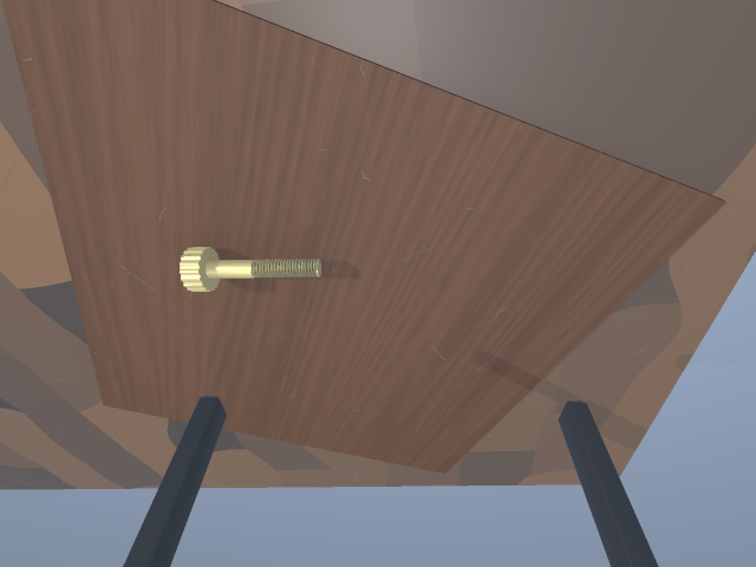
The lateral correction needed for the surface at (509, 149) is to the right.
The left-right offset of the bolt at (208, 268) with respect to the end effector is 3.0 inches left.
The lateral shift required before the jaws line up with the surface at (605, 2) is 2.3 inches right.
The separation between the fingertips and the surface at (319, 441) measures 7.6 inches.
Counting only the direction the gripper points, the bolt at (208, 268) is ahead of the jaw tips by 2.5 inches.
